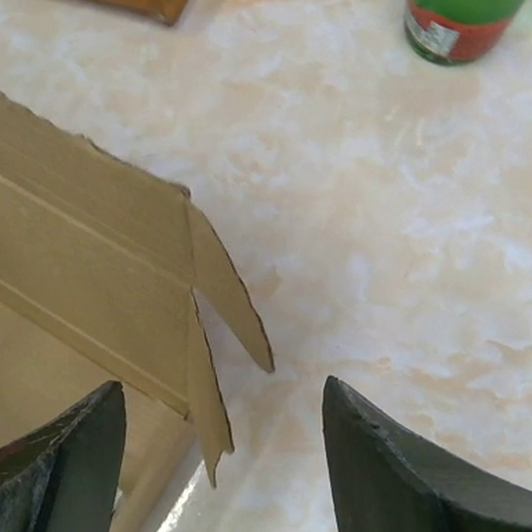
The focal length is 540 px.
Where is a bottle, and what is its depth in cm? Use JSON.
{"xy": [455, 20], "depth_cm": 29.6}
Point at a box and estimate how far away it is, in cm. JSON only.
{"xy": [50, 271], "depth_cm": 23.7}
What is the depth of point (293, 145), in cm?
33.1
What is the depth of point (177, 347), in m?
0.229
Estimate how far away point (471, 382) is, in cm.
28.6
